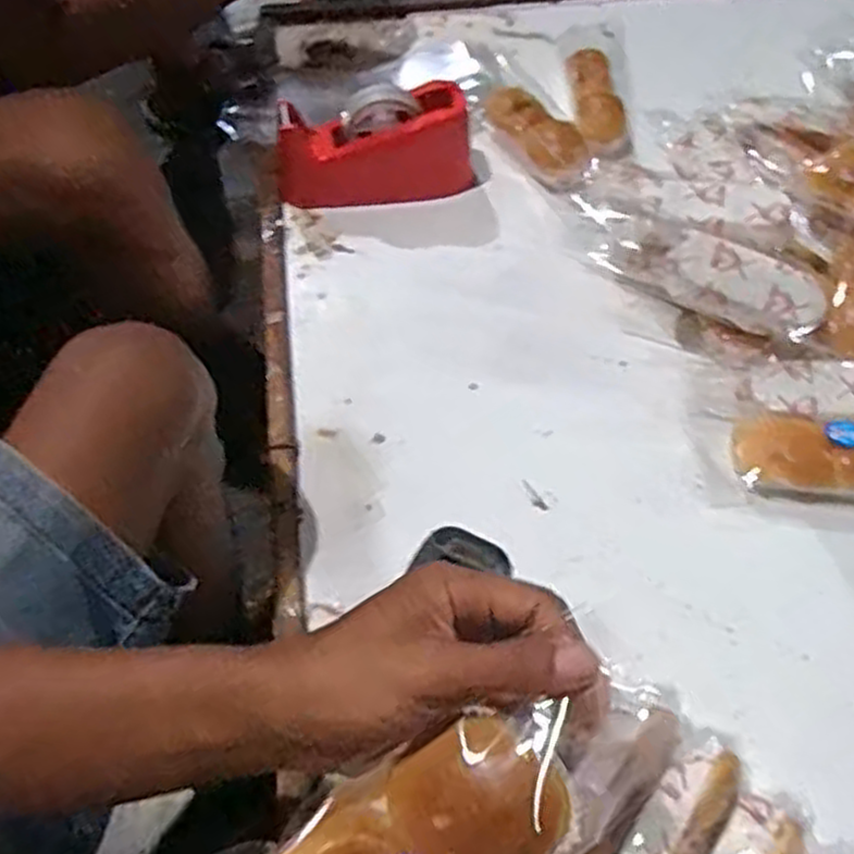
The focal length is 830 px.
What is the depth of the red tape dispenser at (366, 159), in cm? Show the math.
Endpoints: (276, 160), (469, 136)
Physical size: about 20.8 cm
Apparent size = sqrt((469 - 276)^2 + (160 - 136)^2) = 194 px
Distance = focal length * physical size / apparent size = 830 * 20.8 / 194 = 89.0 cm
